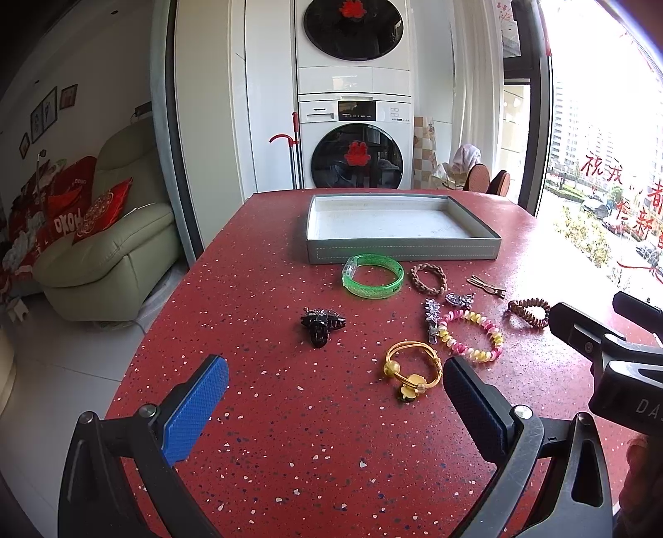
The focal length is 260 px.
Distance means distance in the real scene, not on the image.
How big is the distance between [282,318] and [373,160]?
1.214m

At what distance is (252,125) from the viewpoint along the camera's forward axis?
3.584ft

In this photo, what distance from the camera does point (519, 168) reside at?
1172 mm

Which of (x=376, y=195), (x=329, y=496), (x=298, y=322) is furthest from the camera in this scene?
(x=376, y=195)

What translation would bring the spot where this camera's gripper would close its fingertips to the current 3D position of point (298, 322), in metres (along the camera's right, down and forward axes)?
(-0.036, 0.005, 0.122)

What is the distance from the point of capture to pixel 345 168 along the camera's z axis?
1249 mm

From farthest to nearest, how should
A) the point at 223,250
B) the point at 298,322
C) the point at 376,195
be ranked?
the point at 376,195 > the point at 223,250 > the point at 298,322

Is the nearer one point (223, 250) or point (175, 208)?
point (223, 250)

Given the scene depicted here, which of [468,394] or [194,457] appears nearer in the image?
[468,394]

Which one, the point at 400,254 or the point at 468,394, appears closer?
the point at 468,394

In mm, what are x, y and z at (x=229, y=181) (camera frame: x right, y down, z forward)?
(-452, -440, 980)

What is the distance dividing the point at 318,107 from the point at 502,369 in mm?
1302

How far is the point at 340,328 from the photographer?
24.4cm

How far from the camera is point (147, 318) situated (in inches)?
40.07

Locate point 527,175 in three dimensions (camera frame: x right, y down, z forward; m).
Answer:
(0.906, -0.504, 0.866)

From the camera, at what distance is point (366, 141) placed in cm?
116.4

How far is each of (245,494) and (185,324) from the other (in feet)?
0.649

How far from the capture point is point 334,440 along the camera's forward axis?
15.4 cm

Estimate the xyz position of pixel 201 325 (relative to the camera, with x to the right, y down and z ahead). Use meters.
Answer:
(-0.147, 0.047, 0.254)

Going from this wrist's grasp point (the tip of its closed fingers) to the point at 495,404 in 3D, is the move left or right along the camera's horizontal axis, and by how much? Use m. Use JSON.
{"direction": "right", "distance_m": 0.056}

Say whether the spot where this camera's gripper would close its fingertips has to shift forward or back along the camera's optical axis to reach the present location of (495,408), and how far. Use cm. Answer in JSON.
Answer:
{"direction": "back", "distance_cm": 6.5}

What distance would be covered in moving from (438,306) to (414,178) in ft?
4.338

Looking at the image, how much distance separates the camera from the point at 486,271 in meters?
0.315

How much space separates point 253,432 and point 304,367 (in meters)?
0.071

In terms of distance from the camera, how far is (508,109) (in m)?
0.893

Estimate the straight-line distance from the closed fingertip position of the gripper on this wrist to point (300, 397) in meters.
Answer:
0.081

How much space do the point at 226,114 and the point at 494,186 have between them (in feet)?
3.833
